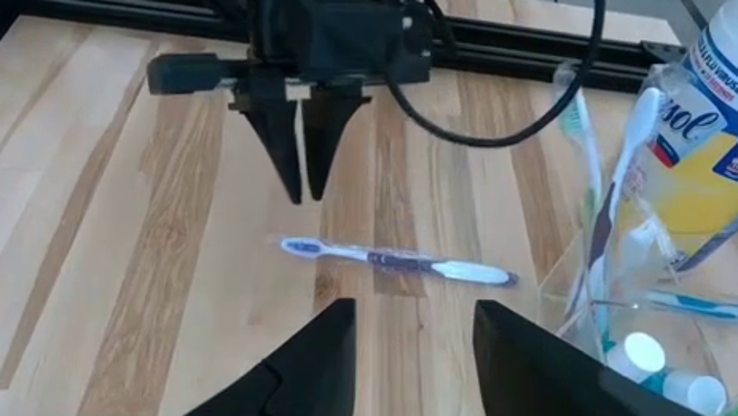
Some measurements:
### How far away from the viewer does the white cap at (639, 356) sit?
Close to 27.1 centimetres.

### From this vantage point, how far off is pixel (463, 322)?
Estimated at 37.9 centimetres.

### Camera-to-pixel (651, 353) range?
Pixel (651, 353) sits about 27.3 centimetres away.

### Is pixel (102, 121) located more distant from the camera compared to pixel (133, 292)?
yes

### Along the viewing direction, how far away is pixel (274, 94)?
Its depth is about 30.7 centimetres.

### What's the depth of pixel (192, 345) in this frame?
That's 33.6 centimetres.

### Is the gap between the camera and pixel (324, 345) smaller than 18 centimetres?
yes

